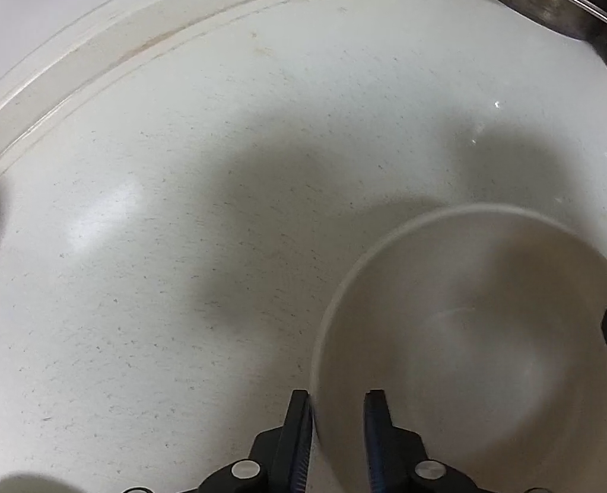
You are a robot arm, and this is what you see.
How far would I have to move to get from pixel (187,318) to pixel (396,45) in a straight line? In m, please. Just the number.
0.265

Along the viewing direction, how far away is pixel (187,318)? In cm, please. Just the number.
18.6

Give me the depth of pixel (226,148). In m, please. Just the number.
0.230

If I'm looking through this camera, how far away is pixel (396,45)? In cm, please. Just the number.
27.0

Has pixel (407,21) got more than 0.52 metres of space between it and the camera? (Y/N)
N

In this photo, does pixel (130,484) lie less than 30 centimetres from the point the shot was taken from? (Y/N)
Y

